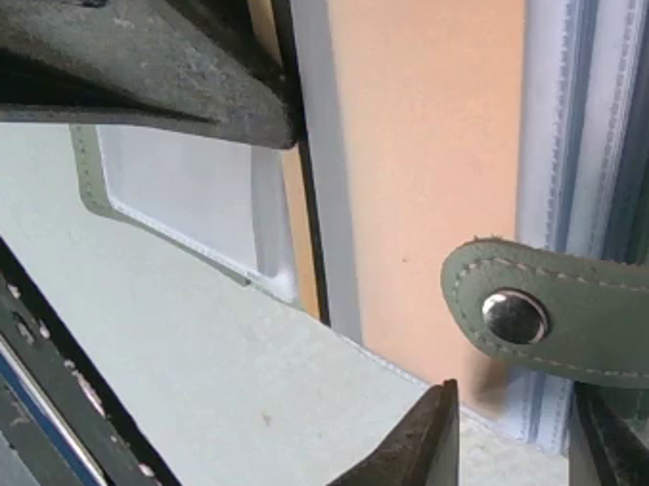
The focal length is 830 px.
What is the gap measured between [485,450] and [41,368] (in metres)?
0.226

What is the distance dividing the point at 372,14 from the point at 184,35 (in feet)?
0.106

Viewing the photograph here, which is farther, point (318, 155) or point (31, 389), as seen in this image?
point (31, 389)

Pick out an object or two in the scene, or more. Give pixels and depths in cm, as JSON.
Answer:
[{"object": "snap strap", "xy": [602, 316], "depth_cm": 10.7}]

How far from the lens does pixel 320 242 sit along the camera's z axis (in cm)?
16.1

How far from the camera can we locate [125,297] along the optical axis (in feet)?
0.893

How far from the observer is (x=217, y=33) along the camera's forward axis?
0.142m

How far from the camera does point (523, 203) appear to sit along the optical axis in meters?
0.121

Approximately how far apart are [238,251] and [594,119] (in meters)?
0.096

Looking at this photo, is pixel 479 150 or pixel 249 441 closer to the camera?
pixel 479 150

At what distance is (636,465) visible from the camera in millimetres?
95

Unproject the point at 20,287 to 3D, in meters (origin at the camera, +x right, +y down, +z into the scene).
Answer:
(-0.107, 0.017, 0.332)

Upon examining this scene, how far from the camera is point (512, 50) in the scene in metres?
0.111

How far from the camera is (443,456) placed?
113 millimetres

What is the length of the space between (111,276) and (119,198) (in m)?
0.060

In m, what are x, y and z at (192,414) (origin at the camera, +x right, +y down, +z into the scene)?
(-0.041, 0.055, 0.277)

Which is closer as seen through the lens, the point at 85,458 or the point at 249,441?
the point at 249,441

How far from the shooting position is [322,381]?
0.213 m
